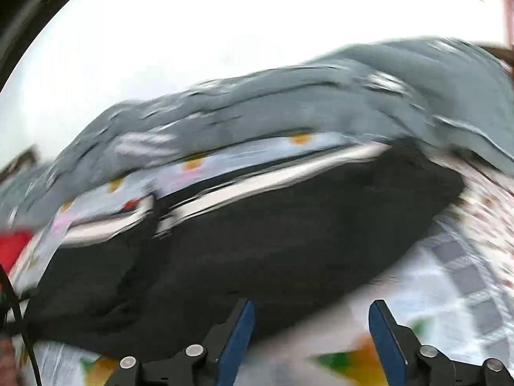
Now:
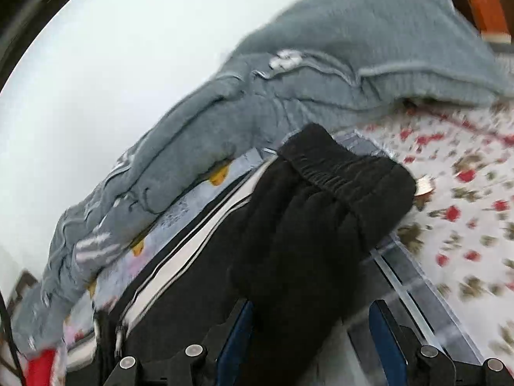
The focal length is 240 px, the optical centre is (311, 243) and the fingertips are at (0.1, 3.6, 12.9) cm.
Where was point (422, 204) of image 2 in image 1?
[461, 205]
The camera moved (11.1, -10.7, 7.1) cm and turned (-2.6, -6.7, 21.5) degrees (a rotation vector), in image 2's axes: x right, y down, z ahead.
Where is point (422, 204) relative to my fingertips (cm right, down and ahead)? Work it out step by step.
Match in image 1: (461, 205)
Lens distortion: too large to triangulate
Depth by eye ~ 17.0 cm
Right of the camera ~ 8.6 cm
Down from the camera ~ -3.0 cm
From the fingertips = (right, down, depth) - fingertips = (8.6, -3.0, 17.0) - (0.1, 3.6, 12.9) = (8.5, -6.6, 4.1) cm
Would closing now pinch that exact spot? no
